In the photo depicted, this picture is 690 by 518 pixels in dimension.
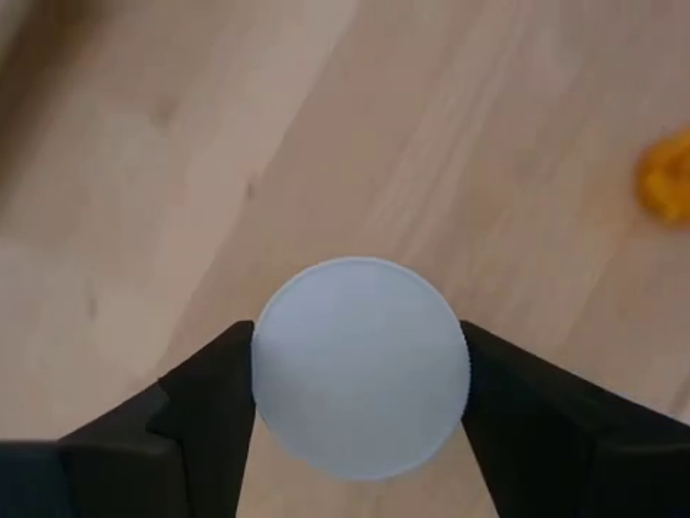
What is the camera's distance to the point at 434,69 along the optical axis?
0.640 ft

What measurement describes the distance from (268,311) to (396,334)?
0.084 ft

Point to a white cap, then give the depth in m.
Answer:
(360, 366), 0.090 m

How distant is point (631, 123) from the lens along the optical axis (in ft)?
0.638

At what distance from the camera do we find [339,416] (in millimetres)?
90

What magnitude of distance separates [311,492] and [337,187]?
0.408ft

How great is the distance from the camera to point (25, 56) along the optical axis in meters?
0.194

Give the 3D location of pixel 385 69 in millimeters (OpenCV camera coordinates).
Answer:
(17, -78, 195)

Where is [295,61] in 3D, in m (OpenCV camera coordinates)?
(-0.021, -0.083, 0.195)

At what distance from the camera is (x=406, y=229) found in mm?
192

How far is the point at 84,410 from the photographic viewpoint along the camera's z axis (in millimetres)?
187

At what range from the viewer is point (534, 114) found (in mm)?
194

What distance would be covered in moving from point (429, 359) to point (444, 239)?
4.24 inches

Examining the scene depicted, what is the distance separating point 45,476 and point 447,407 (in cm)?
7.1

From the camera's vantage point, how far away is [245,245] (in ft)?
0.626
